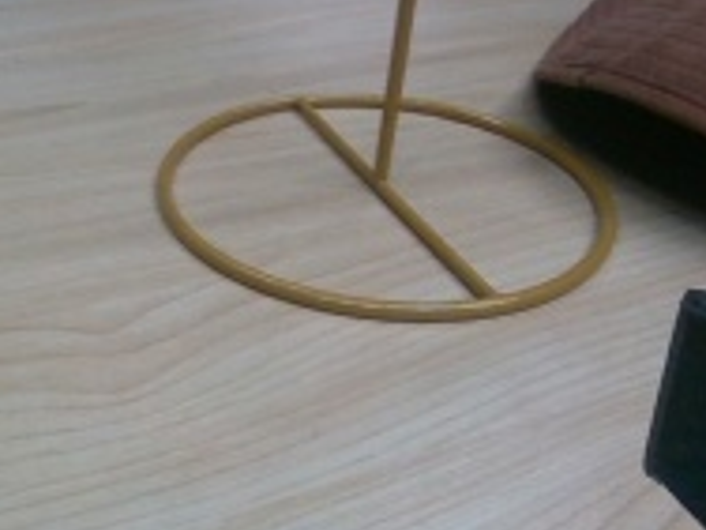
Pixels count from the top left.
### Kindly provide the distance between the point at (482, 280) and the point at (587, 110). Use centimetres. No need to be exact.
16 cm

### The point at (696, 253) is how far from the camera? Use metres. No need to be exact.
0.29 m

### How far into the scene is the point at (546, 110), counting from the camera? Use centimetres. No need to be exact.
39 cm

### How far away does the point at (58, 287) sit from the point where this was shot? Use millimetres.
238 mm

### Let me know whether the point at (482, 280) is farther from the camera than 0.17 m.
Yes

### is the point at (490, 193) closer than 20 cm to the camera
No

